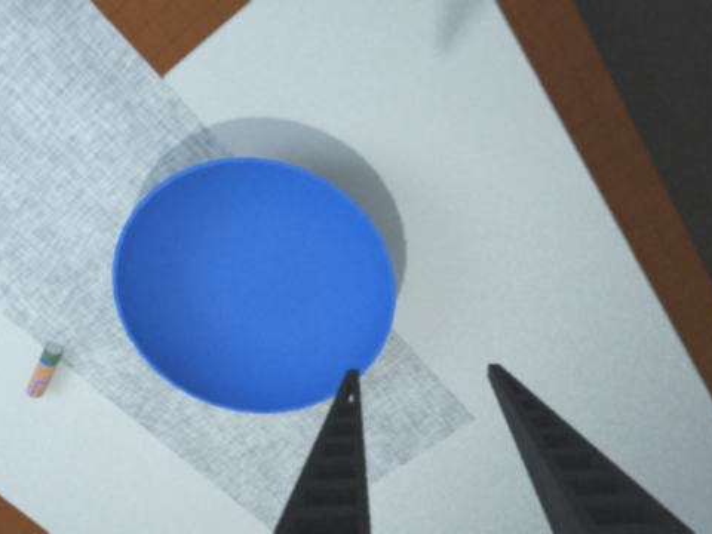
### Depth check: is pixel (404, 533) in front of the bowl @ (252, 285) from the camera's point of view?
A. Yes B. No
B

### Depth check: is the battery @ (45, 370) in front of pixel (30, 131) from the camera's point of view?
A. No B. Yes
A

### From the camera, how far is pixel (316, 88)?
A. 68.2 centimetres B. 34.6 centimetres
B

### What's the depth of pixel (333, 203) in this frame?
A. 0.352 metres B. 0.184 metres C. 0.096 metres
A

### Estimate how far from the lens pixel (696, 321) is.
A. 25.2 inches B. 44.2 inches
B

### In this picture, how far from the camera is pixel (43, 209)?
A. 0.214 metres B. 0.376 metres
B

